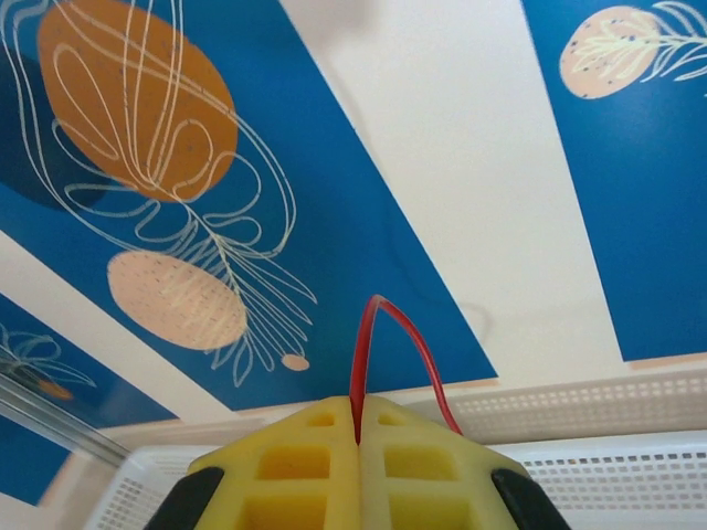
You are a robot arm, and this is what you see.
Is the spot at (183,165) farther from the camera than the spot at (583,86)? Yep.
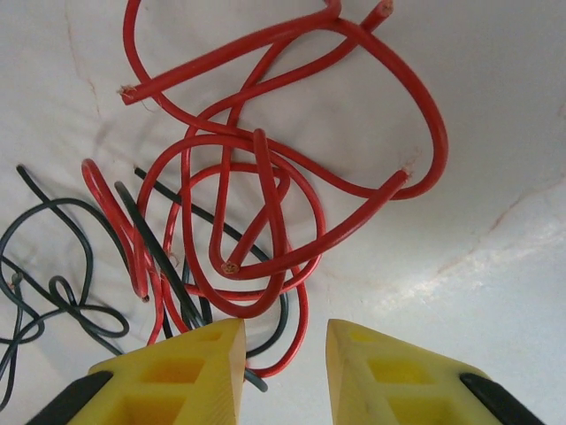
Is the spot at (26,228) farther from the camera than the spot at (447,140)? Yep.
